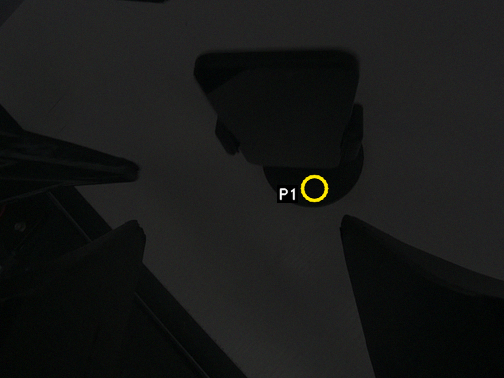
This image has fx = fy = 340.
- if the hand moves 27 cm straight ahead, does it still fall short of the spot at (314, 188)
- No.
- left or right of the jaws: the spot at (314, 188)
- Right.
